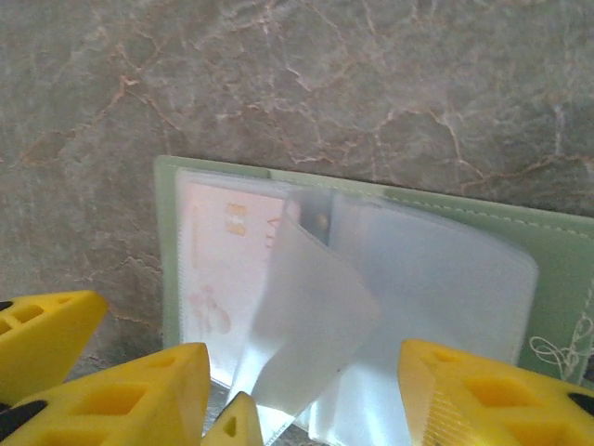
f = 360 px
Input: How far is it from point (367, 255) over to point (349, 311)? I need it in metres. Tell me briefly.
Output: That's roughly 0.021 metres.
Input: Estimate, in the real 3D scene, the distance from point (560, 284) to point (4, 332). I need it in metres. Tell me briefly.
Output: I'd say 0.205 metres.
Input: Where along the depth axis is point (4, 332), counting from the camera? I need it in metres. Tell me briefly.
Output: About 0.152 metres from the camera.
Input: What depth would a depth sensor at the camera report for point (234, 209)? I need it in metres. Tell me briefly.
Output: That's 0.138 metres.
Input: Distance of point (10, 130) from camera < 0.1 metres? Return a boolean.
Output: false
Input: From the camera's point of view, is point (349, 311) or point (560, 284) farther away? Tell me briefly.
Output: Farther: point (349, 311)
